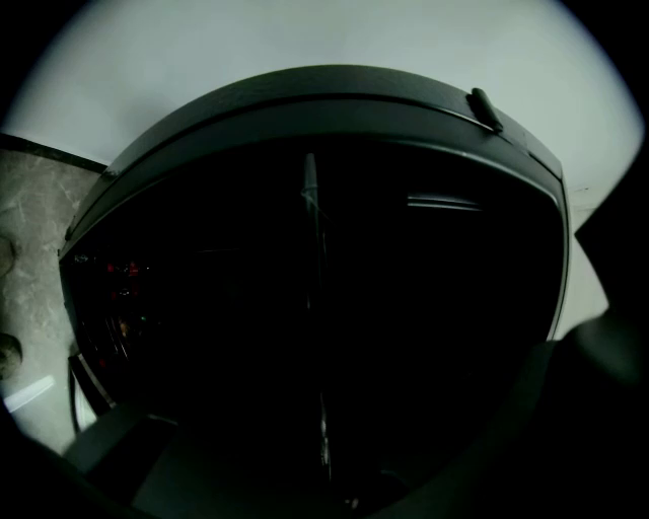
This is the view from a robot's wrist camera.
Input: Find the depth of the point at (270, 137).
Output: 3.1 cm
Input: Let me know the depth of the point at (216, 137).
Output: 3.0 cm
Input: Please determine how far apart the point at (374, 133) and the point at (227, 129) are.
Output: 3.9 cm
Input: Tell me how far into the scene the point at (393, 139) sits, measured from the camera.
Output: 3.1 cm
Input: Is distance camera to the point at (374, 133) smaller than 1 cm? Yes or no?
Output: no
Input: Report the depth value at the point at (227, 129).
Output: 3.0 cm
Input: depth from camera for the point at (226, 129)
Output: 3.0 cm
